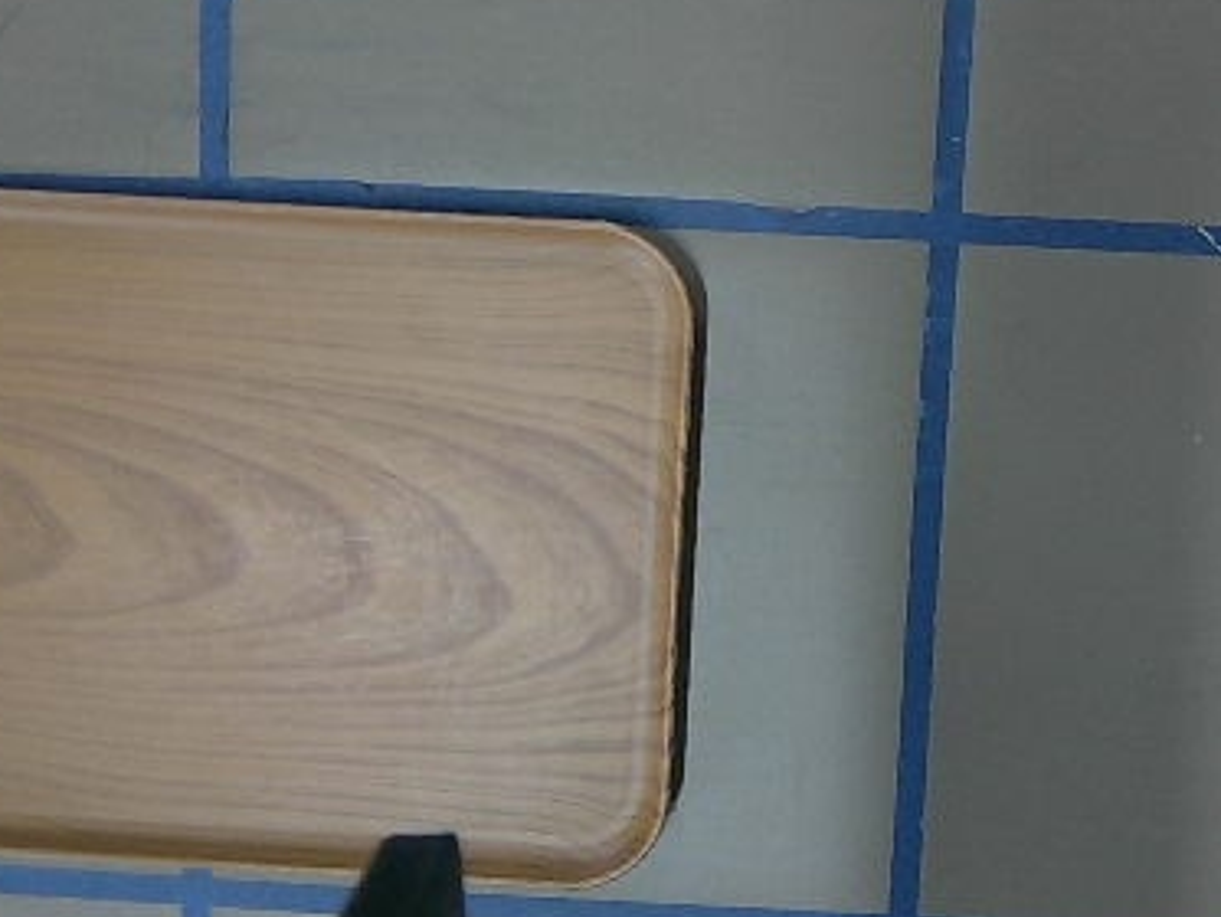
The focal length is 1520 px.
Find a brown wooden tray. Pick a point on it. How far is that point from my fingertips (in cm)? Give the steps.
Where the fingertips would meet: pixel (915, 868), depth ≈ 16.0 cm
Brown wooden tray: pixel (211, 532), depth ≈ 51.2 cm
Ahead = object depth − fingertip depth = 51.2 − 16.0 = 35.2 cm
Right of the fingertips ≈ -21.0 cm
Down from the fingertips ≈ 1.3 cm
Total distance = √(ahead² + right² + down²) = √(35.2² + (-21.0)² + 1.3²) = 41.0 cm
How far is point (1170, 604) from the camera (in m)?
0.51
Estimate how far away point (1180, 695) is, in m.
0.52
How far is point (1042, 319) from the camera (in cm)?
50.6
